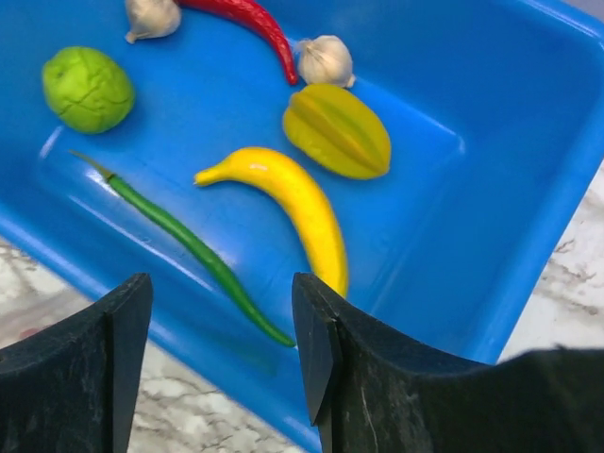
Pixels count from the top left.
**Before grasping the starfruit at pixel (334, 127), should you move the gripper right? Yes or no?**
Yes.

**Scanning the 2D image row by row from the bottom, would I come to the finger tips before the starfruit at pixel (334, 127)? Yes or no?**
Yes.

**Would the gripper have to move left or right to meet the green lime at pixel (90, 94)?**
Left.

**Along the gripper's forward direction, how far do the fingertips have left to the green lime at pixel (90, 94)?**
~20.2cm.

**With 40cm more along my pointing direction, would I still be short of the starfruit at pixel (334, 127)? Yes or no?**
No.

